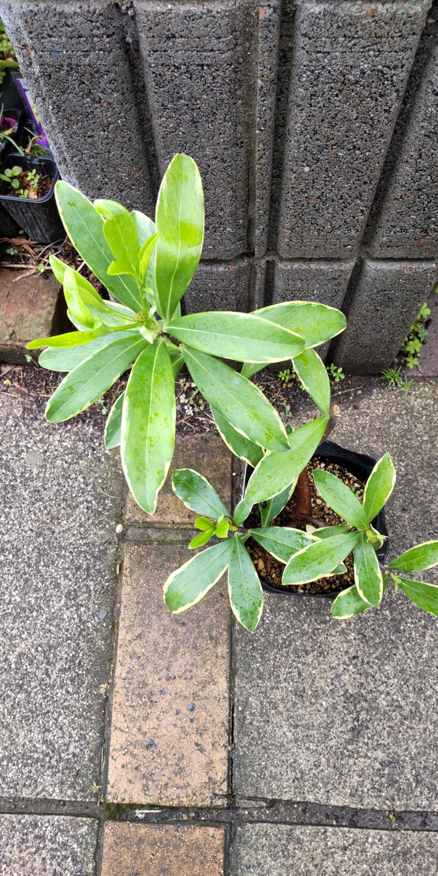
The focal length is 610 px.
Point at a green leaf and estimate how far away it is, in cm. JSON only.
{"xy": [149, 424], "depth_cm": 30.5}
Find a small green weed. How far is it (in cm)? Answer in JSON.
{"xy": [415, 338], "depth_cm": 59.1}
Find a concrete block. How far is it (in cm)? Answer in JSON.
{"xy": [170, 690], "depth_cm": 50.2}
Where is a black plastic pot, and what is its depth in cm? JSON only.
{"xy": [357, 470], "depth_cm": 48.6}
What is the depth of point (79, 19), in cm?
33.1
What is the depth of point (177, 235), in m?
0.309
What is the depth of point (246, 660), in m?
0.506
